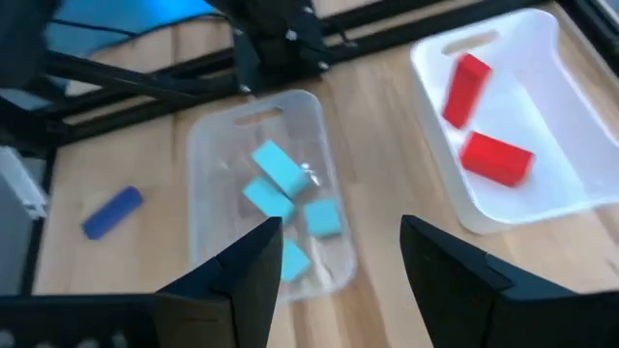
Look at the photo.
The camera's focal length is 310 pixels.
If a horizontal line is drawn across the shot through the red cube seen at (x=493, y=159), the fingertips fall below it.
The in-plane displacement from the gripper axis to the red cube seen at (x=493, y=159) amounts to 6.4 inches to the right and 1.4 inches down.
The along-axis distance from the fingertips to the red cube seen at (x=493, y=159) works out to 7.7 inches.
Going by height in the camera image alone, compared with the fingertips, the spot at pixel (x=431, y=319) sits lower.
